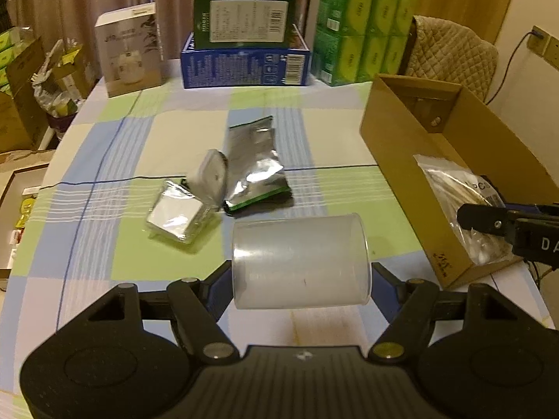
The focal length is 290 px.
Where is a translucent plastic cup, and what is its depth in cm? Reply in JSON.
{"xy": [300, 261], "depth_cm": 14.1}
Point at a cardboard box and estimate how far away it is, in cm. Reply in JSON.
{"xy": [405, 145], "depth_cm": 39.3}
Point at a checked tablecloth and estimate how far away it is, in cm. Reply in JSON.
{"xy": [117, 153], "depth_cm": 42.6}
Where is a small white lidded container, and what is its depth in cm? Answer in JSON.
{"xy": [212, 176], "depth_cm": 36.9}
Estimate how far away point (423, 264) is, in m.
0.366
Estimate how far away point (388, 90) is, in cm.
41.6
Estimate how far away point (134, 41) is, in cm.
46.7
